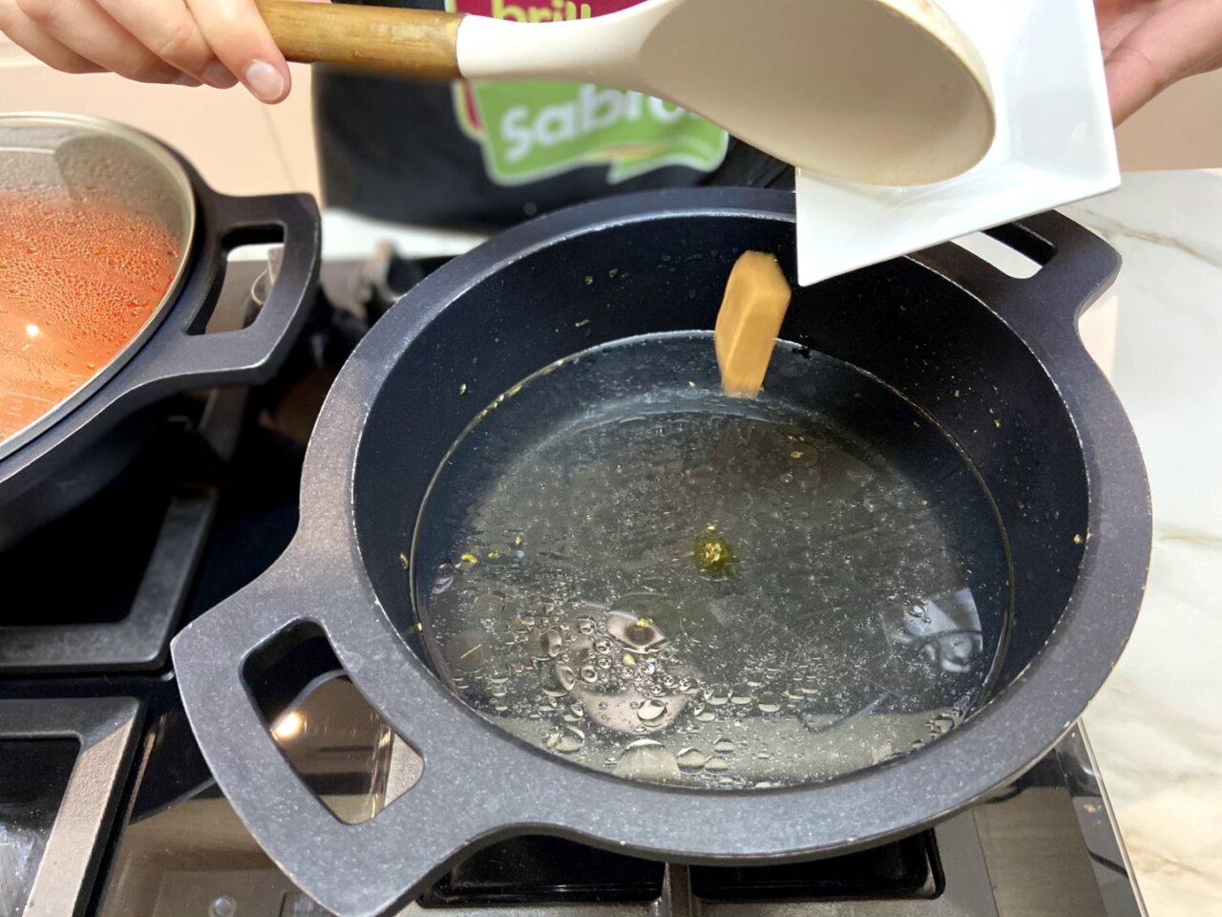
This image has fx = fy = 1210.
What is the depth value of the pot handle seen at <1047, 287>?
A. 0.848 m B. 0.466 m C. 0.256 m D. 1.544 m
B

